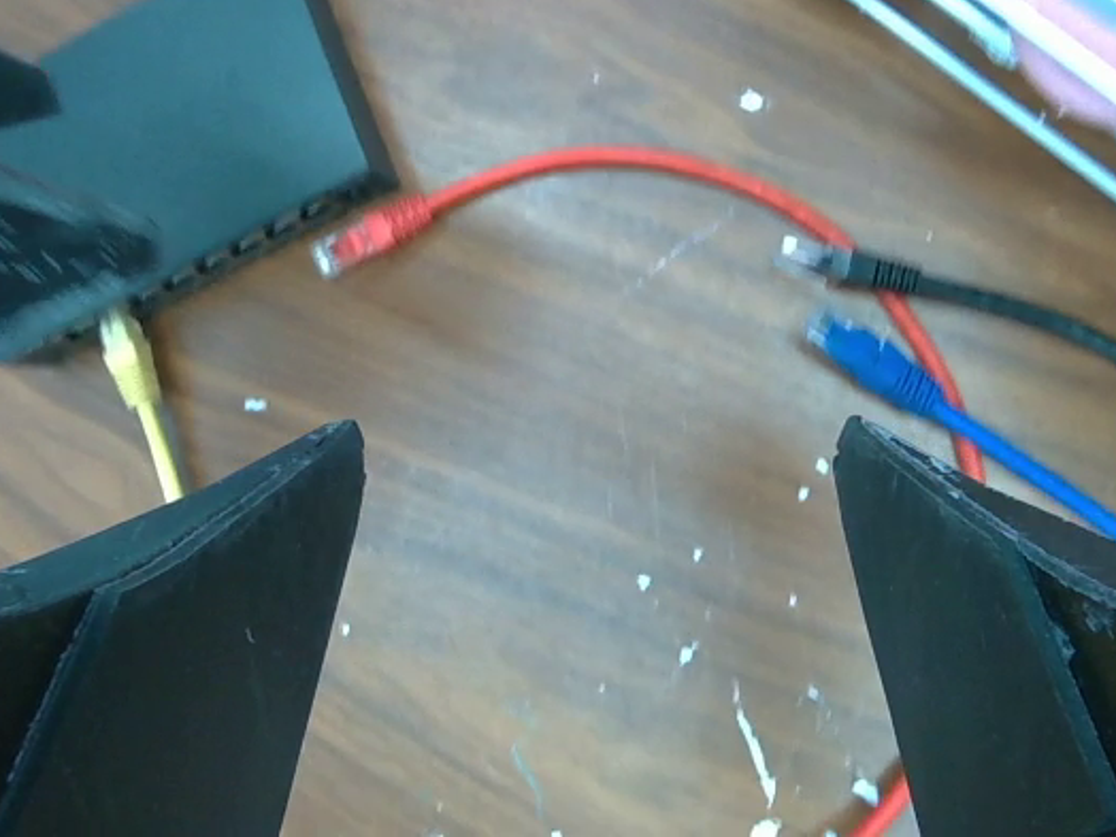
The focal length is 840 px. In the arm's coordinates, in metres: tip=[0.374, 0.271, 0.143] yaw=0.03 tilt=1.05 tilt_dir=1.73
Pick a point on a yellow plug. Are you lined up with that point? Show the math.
Yellow plug: at (128, 358)
Where the gripper would land if it went straight down: (678, 454)
Offset right in the picture ≈ -0.193 m
Offset up in the picture ≈ 0.033 m
Picture right, in the arm's axes = (cos(yaw), sin(yaw)) = (cos(0.03), sin(0.03)) = (1.000, 0.030)
Picture up, in the arm's axes = (-sin(yaw), cos(yaw)) = (-0.030, 1.000)
Move = offset right × picture right + offset up × picture up = -0.193 × (1.000, 0.030) + 0.033 × (-0.030, 1.000) = (-0.194, 0.027) m
Target = tip + move = (0.374, 0.271) + (-0.194, 0.027) = (0.180, 0.298) m
Distance to move = √((-0.194)² + 0.027²) = 0.196 m
Lined up (within 0.02 m)? 0.196 ≥ 0.02, so no
